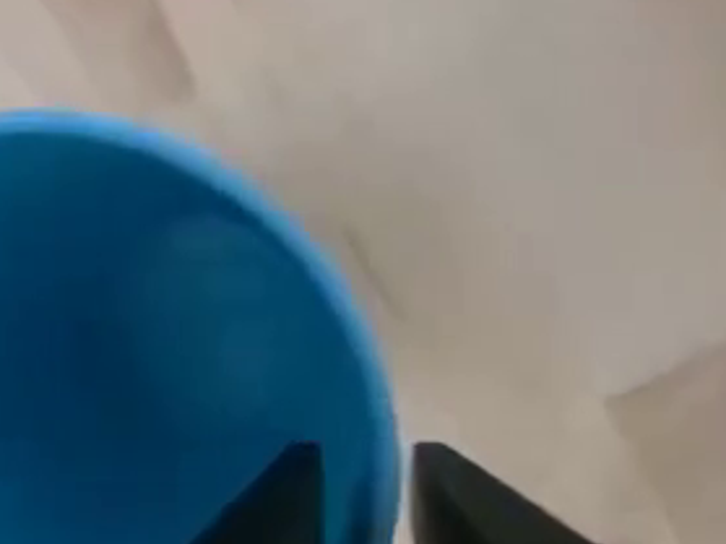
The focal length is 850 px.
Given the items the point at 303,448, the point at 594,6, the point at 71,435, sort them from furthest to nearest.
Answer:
the point at 594,6 → the point at 71,435 → the point at 303,448

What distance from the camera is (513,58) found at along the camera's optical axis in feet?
0.619

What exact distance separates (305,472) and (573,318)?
0.114 metres

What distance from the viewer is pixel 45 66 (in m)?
0.189

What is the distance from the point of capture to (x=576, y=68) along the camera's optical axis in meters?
0.189

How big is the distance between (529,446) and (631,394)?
0.026m

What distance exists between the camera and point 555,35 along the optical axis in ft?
0.618

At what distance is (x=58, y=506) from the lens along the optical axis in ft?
0.488

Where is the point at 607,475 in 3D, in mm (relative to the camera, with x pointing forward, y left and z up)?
(198, -56, -47)

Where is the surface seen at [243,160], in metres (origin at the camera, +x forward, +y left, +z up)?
(0.191, 0.027, 0.025)

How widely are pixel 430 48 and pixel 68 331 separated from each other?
0.097 metres

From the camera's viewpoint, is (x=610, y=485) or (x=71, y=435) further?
(x=610, y=485)

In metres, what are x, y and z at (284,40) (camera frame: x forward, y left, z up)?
(0.188, 0.018, 0.050)

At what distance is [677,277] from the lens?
0.193 meters

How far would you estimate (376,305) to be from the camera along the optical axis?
7.64 inches

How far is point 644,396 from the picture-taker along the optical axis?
196mm

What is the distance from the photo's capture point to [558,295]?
194mm

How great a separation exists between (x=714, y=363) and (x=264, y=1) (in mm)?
128

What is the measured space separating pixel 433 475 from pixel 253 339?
9.4 cm

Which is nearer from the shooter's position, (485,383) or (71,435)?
(71,435)

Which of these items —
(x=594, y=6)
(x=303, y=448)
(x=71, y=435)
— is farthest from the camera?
(x=594, y=6)

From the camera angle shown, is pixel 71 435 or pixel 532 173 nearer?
pixel 71 435
